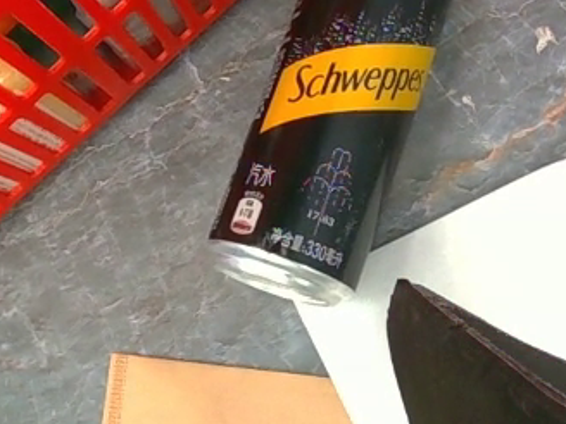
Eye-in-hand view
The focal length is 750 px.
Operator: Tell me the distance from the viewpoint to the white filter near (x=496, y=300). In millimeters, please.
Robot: It's about 285mm away.
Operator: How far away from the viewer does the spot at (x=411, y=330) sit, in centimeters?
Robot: That's 13.9cm.
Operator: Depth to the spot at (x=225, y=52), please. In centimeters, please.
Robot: Roughly 34.3cm.
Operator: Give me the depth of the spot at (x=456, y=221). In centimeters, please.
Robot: About 29.6cm.
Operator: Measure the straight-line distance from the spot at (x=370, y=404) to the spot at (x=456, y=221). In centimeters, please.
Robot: roughly 7.7cm
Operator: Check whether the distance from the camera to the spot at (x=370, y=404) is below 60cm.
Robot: Yep.
